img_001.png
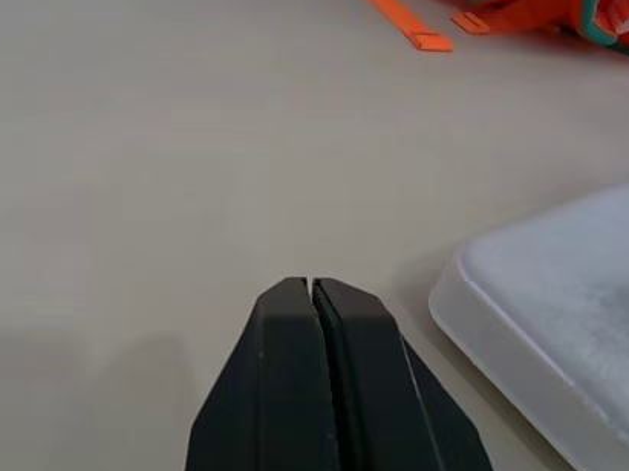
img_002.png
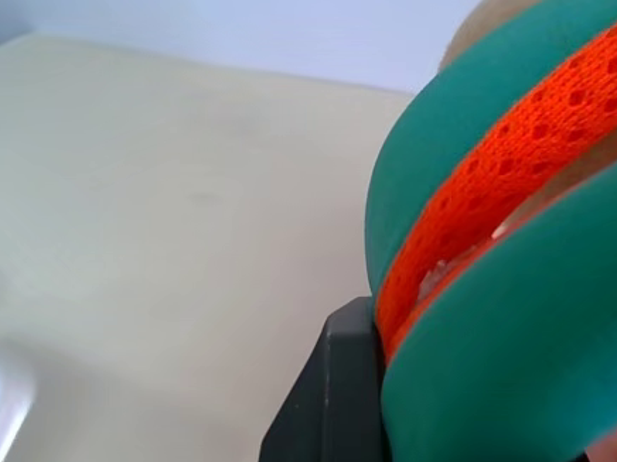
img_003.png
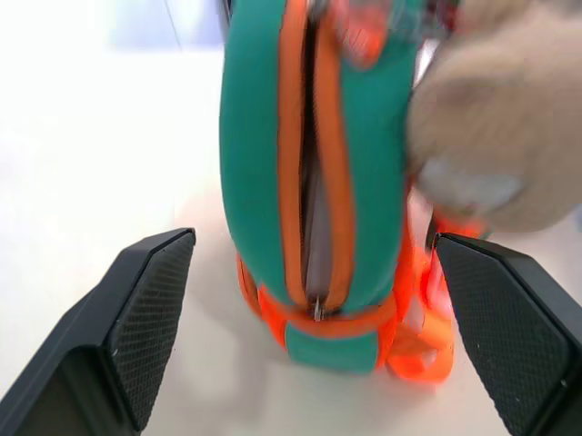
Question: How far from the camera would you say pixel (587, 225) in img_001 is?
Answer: approx. 17.6cm

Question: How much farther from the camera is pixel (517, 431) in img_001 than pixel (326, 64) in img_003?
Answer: 5.8cm

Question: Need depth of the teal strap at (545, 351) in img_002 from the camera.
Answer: approx. 5.6cm

